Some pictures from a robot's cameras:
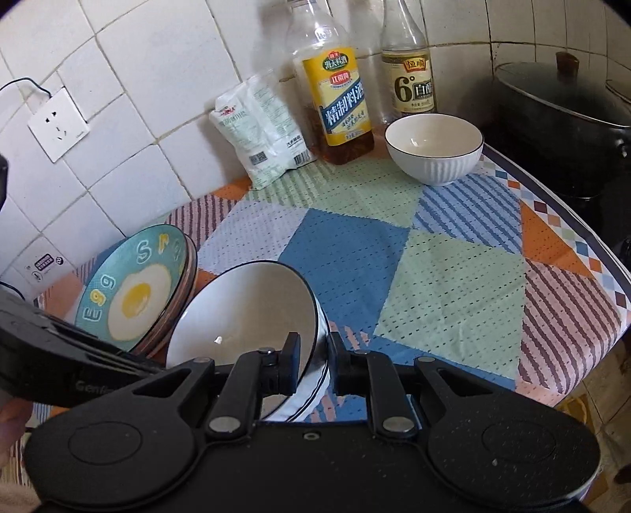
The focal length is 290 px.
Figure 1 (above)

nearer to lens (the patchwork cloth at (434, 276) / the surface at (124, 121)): The patchwork cloth at (434, 276).
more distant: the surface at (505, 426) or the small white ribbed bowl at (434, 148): The small white ribbed bowl at (434, 148).
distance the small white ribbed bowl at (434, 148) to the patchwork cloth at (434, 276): 181 mm.
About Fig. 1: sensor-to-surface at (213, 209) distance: 407 mm.
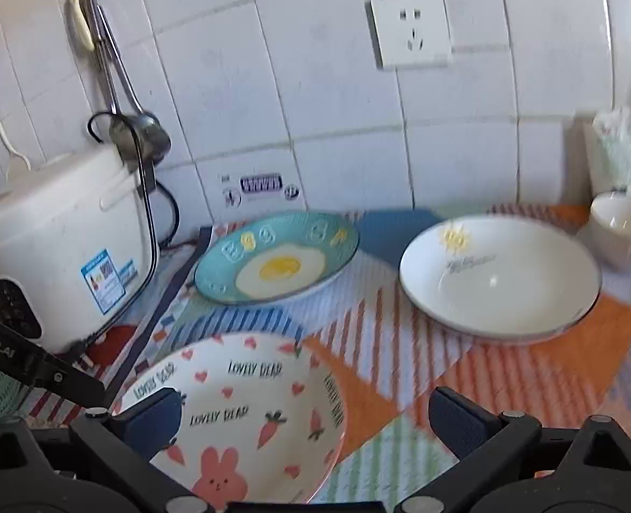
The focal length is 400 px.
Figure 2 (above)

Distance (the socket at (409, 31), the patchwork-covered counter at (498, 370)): 381 mm.
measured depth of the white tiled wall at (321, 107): 485 mm.
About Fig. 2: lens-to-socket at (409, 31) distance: 411 mm.
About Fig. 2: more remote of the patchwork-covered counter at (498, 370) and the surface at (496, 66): The surface at (496, 66).
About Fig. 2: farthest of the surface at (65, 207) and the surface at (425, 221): The surface at (425, 221).
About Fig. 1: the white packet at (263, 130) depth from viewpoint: 343 mm.
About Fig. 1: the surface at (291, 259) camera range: 302 mm.
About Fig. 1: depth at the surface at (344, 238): 297 mm.
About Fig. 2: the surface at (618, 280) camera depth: 322 mm.
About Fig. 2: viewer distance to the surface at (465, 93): 442 mm.
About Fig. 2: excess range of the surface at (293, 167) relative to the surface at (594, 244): 156 mm.
